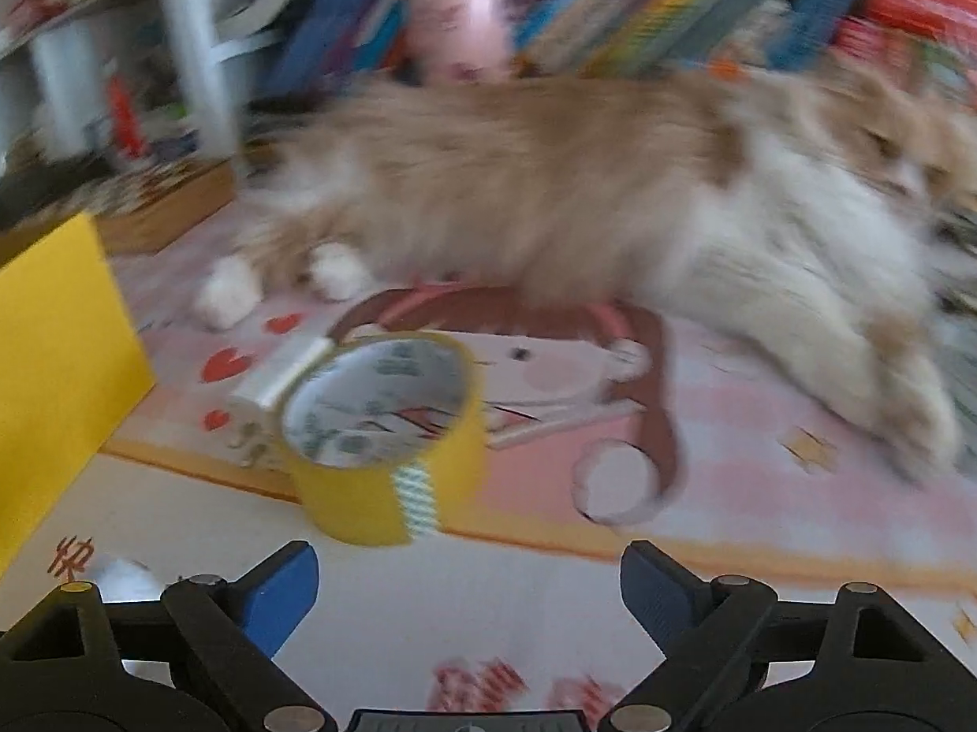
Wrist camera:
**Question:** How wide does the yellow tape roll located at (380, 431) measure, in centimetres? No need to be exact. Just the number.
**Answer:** 8

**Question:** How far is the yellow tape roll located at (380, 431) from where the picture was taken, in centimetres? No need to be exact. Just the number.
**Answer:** 25

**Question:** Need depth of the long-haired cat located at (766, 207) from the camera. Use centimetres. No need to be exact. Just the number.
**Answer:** 28

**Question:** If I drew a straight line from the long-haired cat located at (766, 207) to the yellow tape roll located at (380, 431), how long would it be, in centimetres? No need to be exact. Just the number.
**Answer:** 24

